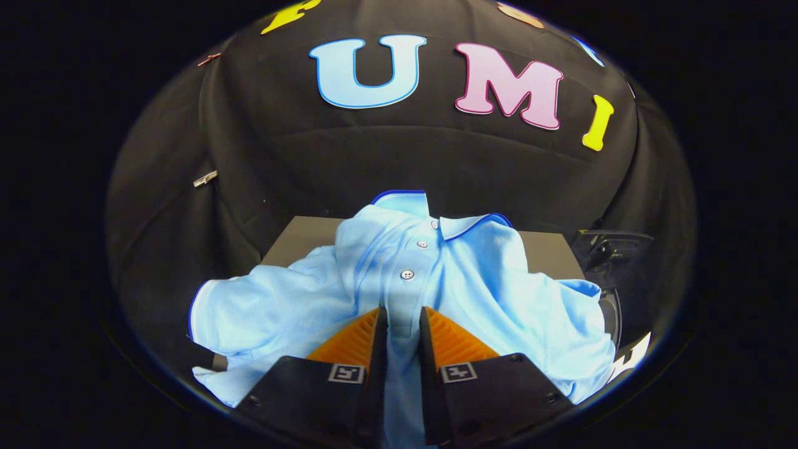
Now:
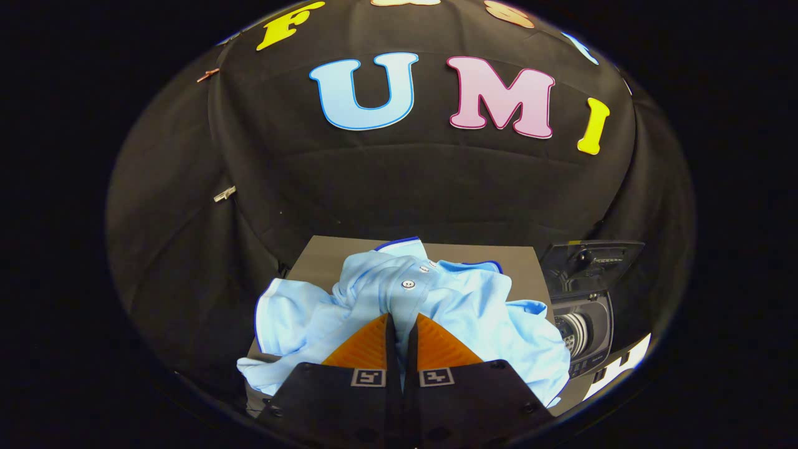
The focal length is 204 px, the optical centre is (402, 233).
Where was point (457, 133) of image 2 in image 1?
[462, 117]
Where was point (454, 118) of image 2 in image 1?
[460, 102]
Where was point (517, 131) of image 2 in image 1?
[524, 120]
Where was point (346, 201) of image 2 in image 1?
[336, 188]
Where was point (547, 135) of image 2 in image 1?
[554, 126]
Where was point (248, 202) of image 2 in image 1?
[229, 187]
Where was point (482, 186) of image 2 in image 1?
[485, 175]
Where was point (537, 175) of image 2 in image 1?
[542, 167]
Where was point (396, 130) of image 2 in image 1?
[396, 109]
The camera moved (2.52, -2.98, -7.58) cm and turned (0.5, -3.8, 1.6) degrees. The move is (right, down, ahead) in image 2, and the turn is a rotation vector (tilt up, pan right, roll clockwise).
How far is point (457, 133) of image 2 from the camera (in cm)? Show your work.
Same point in image 1: (462, 117)
Lens distortion: too large to triangulate
Depth ~ 55.8 cm
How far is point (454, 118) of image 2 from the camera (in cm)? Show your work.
Same point in image 1: (460, 102)
Lens distortion: too large to triangulate
Depth ~ 52.2 cm
